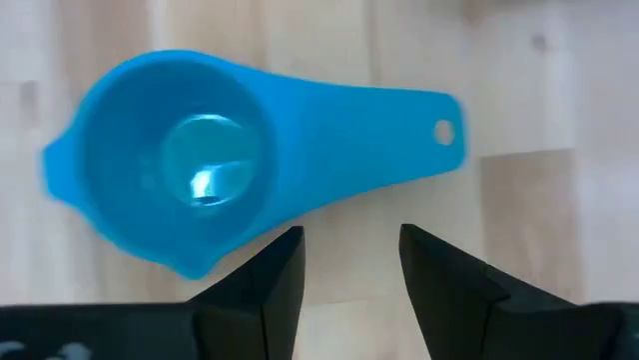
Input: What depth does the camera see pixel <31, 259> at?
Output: 12.8 centimetres
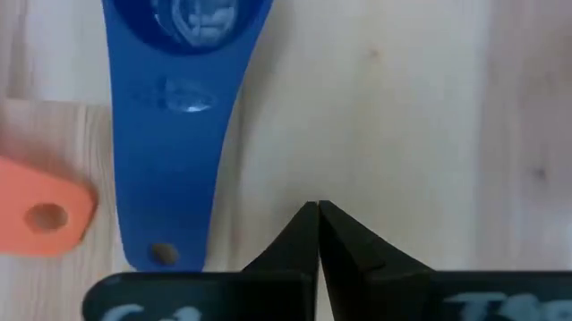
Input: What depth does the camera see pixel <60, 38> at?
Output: 11.2 centimetres
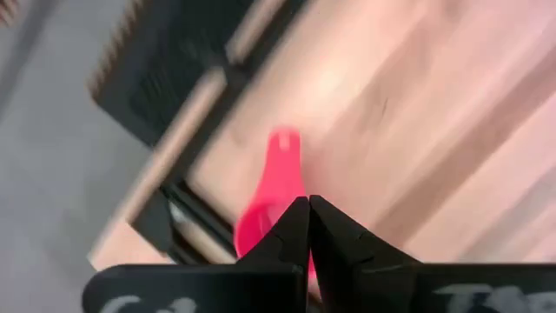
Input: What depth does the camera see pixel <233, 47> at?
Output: 28.6 centimetres
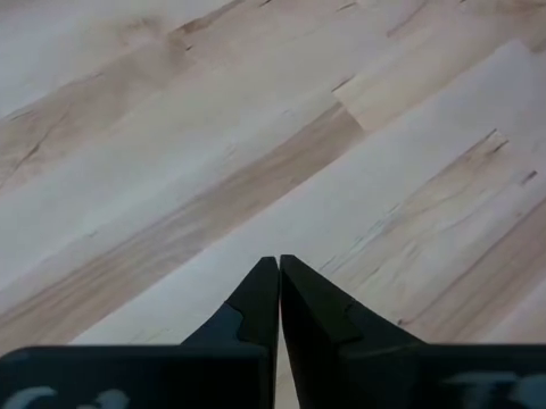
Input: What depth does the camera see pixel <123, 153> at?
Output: 20.9 centimetres
